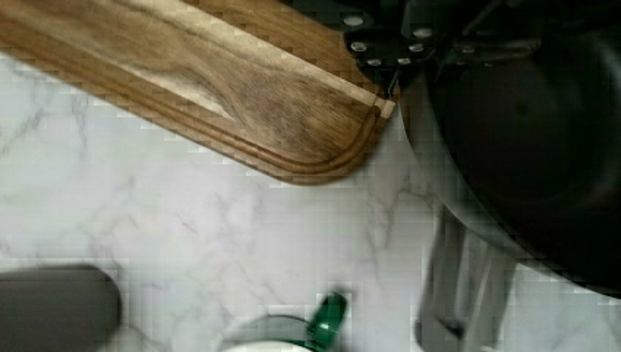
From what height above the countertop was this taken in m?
0.344m
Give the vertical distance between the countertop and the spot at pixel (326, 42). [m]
0.016m
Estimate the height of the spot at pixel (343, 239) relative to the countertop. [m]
0.000m
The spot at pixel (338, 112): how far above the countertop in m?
0.016m
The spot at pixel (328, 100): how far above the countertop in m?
0.016m
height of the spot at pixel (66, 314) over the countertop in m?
0.073m
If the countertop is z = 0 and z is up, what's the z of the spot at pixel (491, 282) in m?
0.065m
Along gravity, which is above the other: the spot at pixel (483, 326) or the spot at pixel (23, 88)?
the spot at pixel (483, 326)
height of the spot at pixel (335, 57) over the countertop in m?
0.016m
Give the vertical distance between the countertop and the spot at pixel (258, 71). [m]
0.015m
